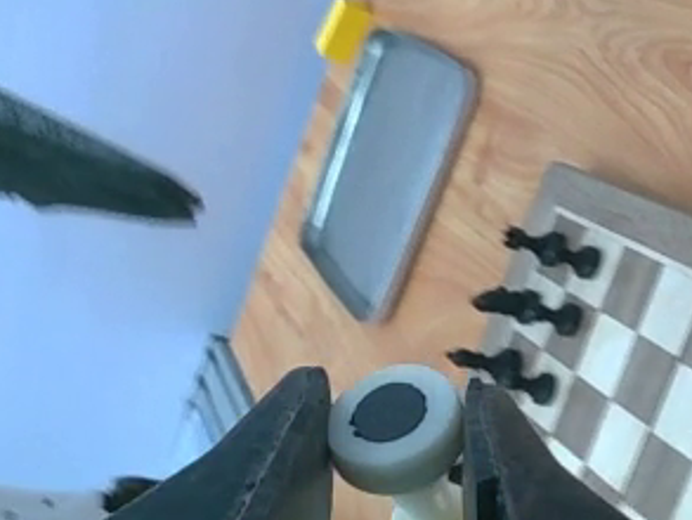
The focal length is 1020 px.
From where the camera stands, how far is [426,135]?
686mm

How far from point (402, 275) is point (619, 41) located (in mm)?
226

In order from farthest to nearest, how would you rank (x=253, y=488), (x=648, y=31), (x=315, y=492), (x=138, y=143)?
(x=138, y=143) > (x=648, y=31) > (x=315, y=492) > (x=253, y=488)

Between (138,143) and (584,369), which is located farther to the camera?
(138,143)

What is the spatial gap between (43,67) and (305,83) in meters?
0.221

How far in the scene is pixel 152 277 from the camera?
95.7 centimetres

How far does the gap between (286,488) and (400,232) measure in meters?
0.588

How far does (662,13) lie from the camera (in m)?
0.492

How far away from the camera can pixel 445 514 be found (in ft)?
0.473

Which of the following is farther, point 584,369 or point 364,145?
point 364,145

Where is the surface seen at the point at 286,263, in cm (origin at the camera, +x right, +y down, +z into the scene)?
(-4.8, 0.3, 88.3)

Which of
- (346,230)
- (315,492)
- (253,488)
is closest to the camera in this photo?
(253,488)

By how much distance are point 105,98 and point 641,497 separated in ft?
2.056

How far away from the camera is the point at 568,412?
1.469 feet

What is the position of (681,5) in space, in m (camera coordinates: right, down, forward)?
(0.164, -0.124, 0.481)

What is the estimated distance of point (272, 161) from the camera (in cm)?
94.3

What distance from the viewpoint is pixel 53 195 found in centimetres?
21.9

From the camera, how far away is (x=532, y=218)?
1.678 ft

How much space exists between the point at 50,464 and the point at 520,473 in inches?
37.95

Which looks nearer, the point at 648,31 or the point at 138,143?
the point at 648,31

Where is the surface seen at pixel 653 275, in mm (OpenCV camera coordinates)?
(130, 6, 417)

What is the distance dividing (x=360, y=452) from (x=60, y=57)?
78.5 cm

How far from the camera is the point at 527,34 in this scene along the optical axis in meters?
0.606
